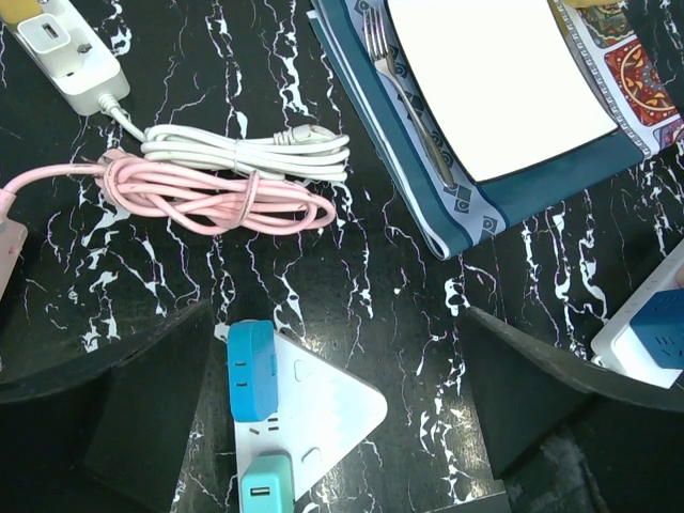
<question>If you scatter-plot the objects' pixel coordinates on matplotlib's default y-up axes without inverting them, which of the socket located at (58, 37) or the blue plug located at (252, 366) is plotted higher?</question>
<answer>the blue plug</answer>
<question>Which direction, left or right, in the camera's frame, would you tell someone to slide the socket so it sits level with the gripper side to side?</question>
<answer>right</answer>
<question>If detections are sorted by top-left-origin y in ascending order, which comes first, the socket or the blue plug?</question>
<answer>the socket</answer>
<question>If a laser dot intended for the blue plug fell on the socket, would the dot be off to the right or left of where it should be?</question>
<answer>left</answer>
